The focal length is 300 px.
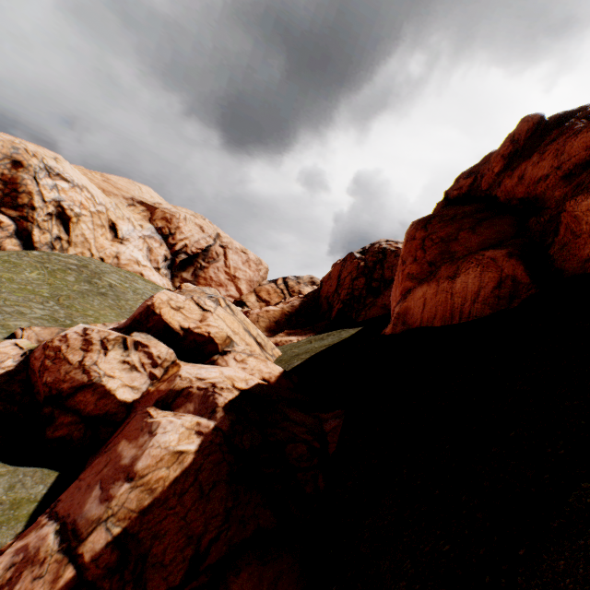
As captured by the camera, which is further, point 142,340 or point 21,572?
point 142,340

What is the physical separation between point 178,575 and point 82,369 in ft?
30.6

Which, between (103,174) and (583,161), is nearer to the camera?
(583,161)

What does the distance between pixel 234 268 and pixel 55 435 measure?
5399 cm

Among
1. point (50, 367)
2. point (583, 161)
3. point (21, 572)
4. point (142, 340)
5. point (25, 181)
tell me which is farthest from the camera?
point (25, 181)

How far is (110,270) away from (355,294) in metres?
29.5

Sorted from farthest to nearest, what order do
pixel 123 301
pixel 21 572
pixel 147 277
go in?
pixel 147 277 > pixel 123 301 > pixel 21 572

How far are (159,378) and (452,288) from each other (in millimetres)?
13103

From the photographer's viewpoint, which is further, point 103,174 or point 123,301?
point 103,174

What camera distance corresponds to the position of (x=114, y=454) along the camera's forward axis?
8516mm

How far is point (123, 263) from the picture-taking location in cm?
4434

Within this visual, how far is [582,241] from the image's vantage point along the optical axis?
9.00m

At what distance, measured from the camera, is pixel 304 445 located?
881cm

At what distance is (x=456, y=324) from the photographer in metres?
11.9

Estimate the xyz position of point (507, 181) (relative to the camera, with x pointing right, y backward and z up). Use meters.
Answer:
(8.71, -12.09, 4.67)

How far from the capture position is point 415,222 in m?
15.3

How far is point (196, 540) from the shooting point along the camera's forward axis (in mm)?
6410

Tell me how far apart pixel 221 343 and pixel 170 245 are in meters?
43.7

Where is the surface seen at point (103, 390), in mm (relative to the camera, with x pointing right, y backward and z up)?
(-7508, -11578, -3745)

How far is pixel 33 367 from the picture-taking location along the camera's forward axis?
42.0 feet

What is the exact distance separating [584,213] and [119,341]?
17805 mm

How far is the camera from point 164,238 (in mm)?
53906

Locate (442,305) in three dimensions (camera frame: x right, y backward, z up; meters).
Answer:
(6.23, -12.43, -0.45)
